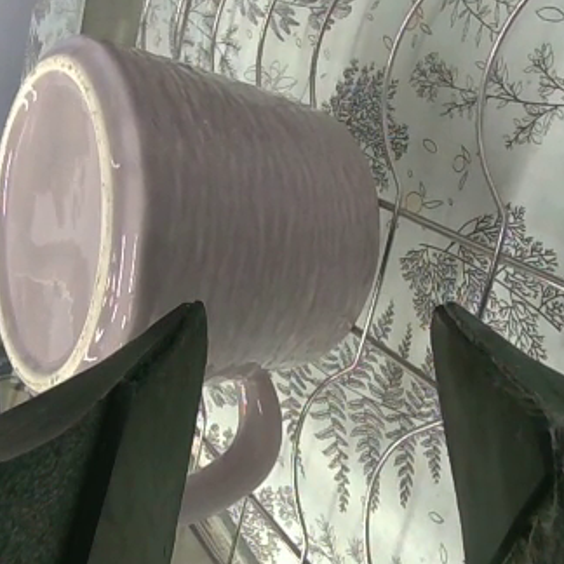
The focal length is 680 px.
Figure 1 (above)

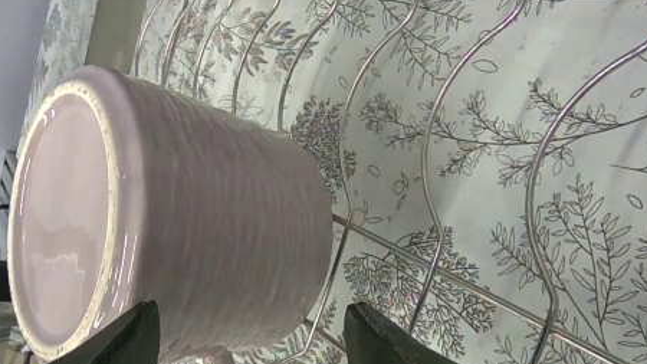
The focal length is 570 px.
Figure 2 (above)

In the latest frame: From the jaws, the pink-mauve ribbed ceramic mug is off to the left as seen in the photo.
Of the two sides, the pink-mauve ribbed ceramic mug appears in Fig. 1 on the left.
